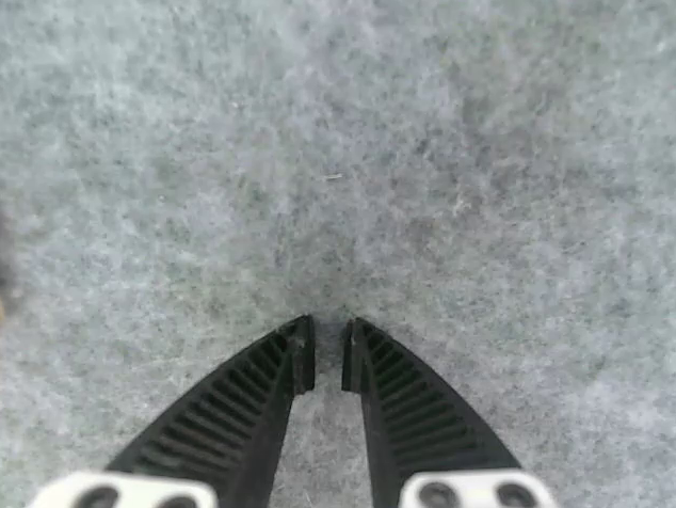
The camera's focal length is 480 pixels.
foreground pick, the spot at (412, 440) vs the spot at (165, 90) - The spot at (412, 440)
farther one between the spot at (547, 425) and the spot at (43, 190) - The spot at (547, 425)
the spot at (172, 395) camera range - 127 millimeters
